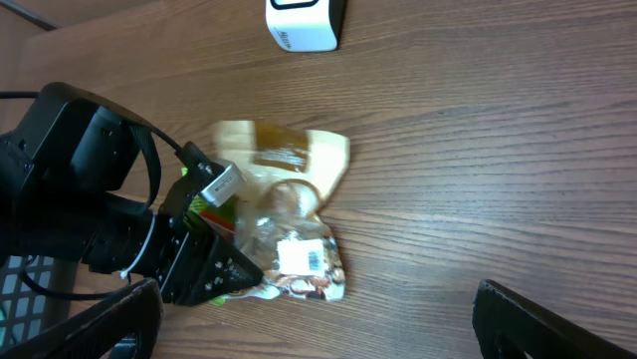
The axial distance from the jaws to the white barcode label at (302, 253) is 21.8 centimetres.
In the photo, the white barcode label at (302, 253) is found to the left of the gripper.
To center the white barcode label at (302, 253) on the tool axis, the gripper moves 1.6 centimetres left and 15.3 centimetres down.
